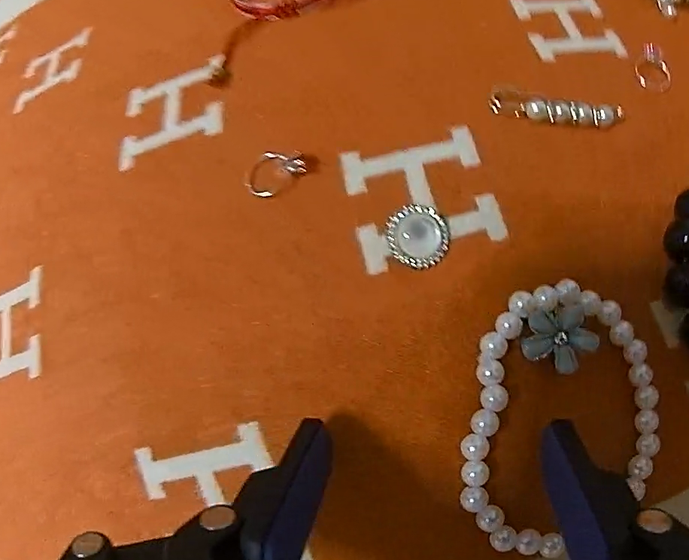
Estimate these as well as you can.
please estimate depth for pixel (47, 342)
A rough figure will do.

15 centimeters

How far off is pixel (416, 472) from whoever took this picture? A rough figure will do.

12 centimeters

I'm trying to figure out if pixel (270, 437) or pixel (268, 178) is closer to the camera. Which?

pixel (270, 437)

